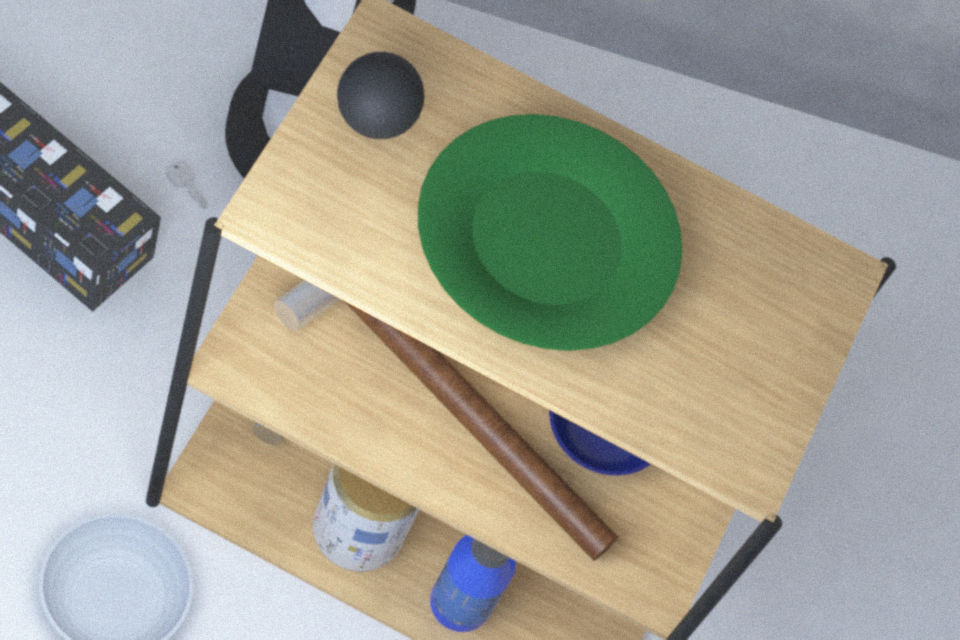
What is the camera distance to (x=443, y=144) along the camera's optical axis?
4.920ft

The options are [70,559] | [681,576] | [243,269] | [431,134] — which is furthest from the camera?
[243,269]

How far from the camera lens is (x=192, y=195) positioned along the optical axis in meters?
1.944

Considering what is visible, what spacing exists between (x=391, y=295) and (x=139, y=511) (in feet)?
1.489

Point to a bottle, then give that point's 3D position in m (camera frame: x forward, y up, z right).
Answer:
(470, 585), at (1.728, -0.201, -0.007)

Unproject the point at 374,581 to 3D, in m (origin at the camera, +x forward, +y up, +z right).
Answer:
(1.809, -0.207, -0.084)

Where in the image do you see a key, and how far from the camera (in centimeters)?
[185, 180], 194.9 centimeters

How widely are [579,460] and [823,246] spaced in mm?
240

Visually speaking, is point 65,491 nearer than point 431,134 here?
No

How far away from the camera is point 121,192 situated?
1.854 m

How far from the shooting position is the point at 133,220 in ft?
6.052

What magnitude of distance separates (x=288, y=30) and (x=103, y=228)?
0.219 m

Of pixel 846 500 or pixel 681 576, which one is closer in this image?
pixel 681 576

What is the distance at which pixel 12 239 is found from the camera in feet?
6.177

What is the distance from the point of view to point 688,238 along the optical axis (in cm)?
150.6

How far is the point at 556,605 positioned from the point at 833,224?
476mm

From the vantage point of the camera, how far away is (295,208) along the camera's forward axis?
57.19 inches

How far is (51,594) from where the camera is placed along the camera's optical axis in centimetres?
173.5

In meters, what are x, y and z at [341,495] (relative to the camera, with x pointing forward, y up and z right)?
(1.719, -0.132, -0.104)
